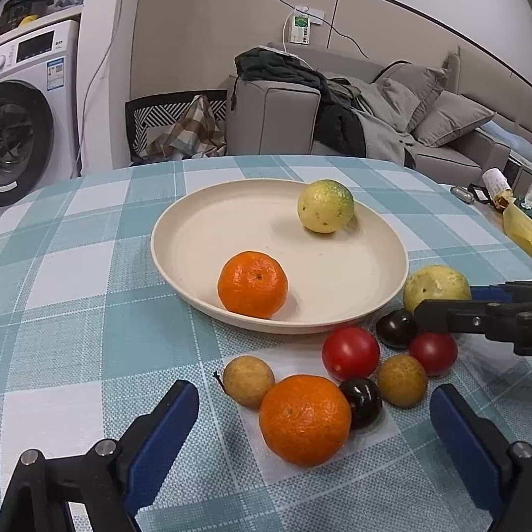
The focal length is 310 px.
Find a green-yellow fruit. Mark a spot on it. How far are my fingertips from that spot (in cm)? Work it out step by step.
Where the fingertips would meet: at (311, 377), depth ≈ 13.1 cm
Green-yellow fruit: at (325, 207), depth ≈ 24.2 cm
Ahead = object depth - fingertip depth = 24.2 - 13.1 = 11.1 cm
Right of the fingertips ≈ 1.1 cm
Down from the fingertips ≈ -10.9 cm
Total distance = sqrt(ahead^2 + right^2 + down^2) = sqrt(11.1^2 + 1.1^2 + (-10.9)^2) = 15.6 cm
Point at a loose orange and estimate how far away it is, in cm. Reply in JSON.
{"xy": [304, 418], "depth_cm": 11.3}
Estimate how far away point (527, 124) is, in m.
1.89
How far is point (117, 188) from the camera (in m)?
0.30
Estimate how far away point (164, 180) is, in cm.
32.5
